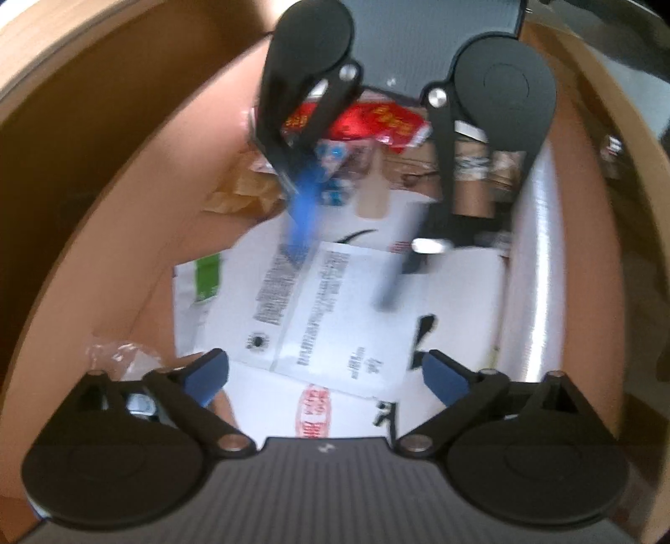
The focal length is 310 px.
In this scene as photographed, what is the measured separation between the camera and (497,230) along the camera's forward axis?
0.106 m

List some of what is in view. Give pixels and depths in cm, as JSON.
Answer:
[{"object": "drawer", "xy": [126, 234], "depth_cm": 19.7}, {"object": "printed sheet", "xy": [335, 310], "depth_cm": 18.8}]

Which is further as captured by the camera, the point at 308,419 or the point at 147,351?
the point at 147,351

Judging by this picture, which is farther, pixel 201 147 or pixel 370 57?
pixel 201 147

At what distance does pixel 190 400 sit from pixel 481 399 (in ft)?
0.273

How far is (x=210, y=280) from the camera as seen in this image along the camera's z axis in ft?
0.727

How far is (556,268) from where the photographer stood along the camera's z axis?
13.8 cm

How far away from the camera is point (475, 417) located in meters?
0.066

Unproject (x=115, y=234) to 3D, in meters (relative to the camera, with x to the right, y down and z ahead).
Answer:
(-0.151, -0.031, 0.188)

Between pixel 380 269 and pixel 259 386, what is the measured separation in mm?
104

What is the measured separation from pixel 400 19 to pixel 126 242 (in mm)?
223

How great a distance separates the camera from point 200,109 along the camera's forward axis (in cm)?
22.2

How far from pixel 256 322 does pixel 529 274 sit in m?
0.169

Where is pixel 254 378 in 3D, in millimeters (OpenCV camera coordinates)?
(-42, 61, 178)

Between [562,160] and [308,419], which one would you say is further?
[562,160]

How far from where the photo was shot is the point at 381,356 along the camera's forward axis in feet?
0.552

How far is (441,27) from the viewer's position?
8.1 centimetres

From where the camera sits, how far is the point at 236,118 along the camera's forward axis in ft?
0.869
